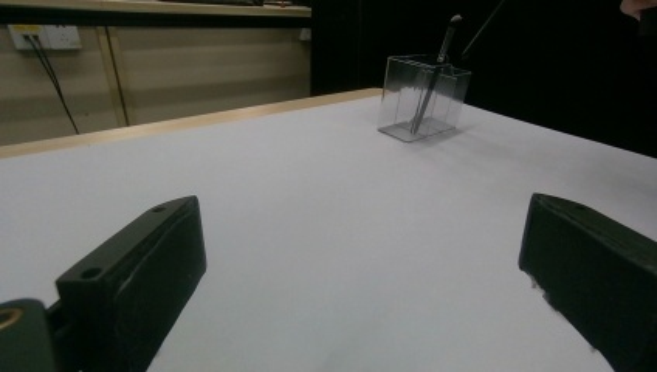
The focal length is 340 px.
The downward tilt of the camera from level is 30 deg.
